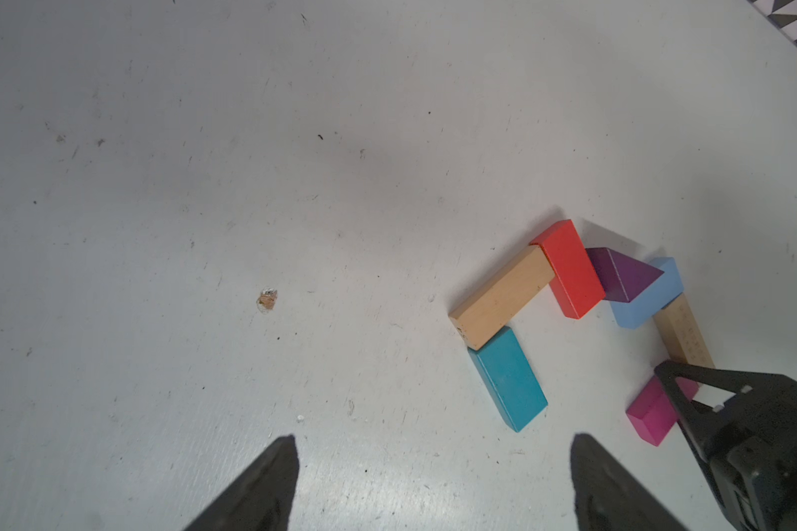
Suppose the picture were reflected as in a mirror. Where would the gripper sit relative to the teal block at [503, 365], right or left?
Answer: right
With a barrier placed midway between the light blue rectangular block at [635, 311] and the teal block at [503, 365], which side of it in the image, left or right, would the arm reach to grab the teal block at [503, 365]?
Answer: left
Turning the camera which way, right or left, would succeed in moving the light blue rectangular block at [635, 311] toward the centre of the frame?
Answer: right
